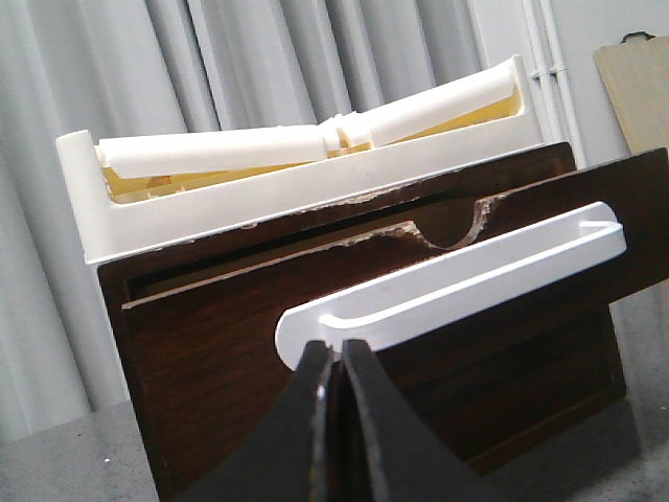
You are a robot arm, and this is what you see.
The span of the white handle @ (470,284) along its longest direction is 17.6cm.
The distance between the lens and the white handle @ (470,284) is 22.5cm.
